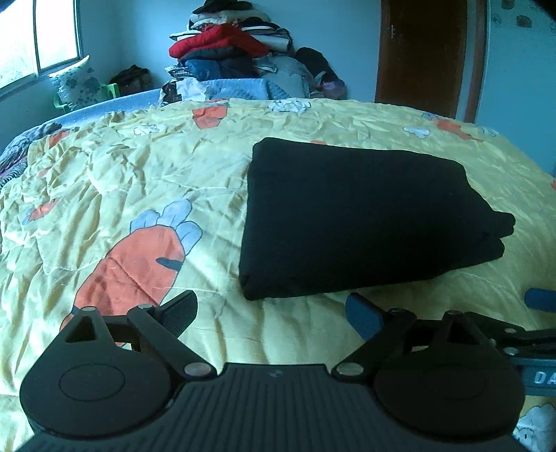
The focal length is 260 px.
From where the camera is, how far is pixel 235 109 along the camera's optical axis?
552 millimetres

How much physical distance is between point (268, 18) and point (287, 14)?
0.197 m

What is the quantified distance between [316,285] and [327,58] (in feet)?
8.044

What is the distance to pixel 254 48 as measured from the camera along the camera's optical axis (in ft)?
5.015

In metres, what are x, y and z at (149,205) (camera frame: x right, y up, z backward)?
(-0.146, 0.033, -0.275)

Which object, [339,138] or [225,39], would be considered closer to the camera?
[339,138]

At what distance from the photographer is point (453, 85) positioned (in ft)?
5.940

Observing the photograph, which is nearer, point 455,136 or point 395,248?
point 395,248

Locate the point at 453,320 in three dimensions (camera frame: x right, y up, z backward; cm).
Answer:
(7.0, -3.4, -8.0)

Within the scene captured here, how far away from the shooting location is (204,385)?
0.054m

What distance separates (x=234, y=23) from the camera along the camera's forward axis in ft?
4.680

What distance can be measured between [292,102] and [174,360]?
0.640m

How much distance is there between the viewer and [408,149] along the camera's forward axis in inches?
14.80

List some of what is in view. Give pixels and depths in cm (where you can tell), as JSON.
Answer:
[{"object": "brown door", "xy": [424, 52], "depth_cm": 167.3}, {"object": "black pants", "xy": [358, 222], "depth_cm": 21.3}, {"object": "yellow carrot-print bedspread", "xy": [139, 194], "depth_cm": 29.2}, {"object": "window", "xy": [38, 41]}]

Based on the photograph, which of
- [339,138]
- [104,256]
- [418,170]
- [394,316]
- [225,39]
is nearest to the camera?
[394,316]

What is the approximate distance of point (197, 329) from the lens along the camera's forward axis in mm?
167

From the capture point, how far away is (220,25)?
1290 millimetres

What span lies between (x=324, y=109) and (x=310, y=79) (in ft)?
5.074
